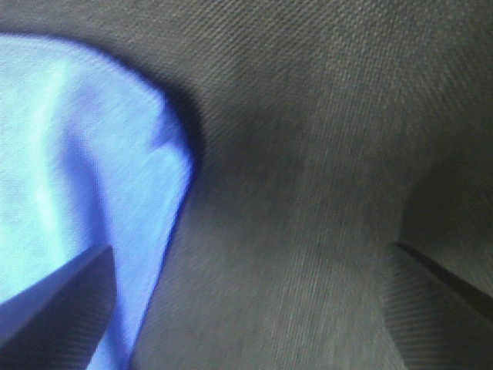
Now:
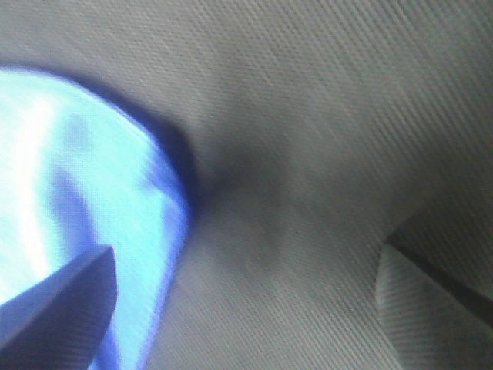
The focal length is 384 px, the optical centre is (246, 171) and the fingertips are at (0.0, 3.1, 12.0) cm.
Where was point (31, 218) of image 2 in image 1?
[42, 181]
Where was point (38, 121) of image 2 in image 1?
[50, 88]
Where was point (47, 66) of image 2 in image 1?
[58, 35]
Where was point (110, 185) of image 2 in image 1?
[119, 148]
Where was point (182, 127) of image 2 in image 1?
[189, 91]
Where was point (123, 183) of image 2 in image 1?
[132, 146]
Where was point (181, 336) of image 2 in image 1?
[180, 286]
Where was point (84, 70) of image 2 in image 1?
[95, 38]
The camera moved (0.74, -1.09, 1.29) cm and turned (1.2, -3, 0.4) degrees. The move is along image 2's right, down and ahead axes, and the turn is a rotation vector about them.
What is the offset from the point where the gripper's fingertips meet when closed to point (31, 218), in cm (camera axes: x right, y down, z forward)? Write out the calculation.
Same point in image 1: (42, 181)
Lens distortion: small
With the camera's turn undone = (42, 181) rotated by (-1.2, 3, -0.4) degrees = (67, 190)
Parallax in x = 67 - 31 = 36 px
Pixels from centre = 67 - 246 = -179 px
Depth = (focal length * move right - pixels from centre * move ahead) / parallax = (384 * 0.74 - (-179) * 1.29) / 36 = (284.16 - (-230.91)) / 36 = 515.07 / 36 = 14.3 cm
Right of the camera = (x - centre x) * depth / focal length = (31 - 246) * 14.3 / 384 = -8.0 cm
Down from the camera = (y - centre y) * depth / focal length = (218 - 171) * 14.3 / 384 = 1.8 cm
Offset = (right, down, depth) - fingertips = (-8.0, 1.8, 14.3) - (0.0, 3.1, 12.0) = (-8.0, -1.3, 2.3) cm
Would closing now pinch that exact spot? no
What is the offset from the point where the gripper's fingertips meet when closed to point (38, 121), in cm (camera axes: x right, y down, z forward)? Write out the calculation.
Same point in image 1: (50, 88)
Lens distortion: small
With the camera's turn undone = (50, 88) rotated by (-1.2, 3, -0.4) degrees = (75, 100)
Parallax in x = 75 - 38 = 37 px
Pixels from centre = 75 - 246 = -171 px
Depth = (focal length * move right - pixels from centre * move ahead) / parallax = (384 * 0.74 - (-171) * 1.29) / 37 = (284.16 - (-220.59)) / 37 = 504.75 / 37 = 13.6 cm
Right of the camera = (x - centre x) * depth / focal length = (38 - 246) * 13.6 / 384 = -7.4 cm
Down from the camera = (y - centre y) * depth / focal length = (121 - 171) * 13.6 / 384 = -1.8 cm
Offset = (right, down, depth) - fingertips = (-7.4, -1.8, 13.6) - (0.0, 3.1, 12.0) = (-7.4, -4.9, 1.6) cm
Would closing now pinch that exact spot? no
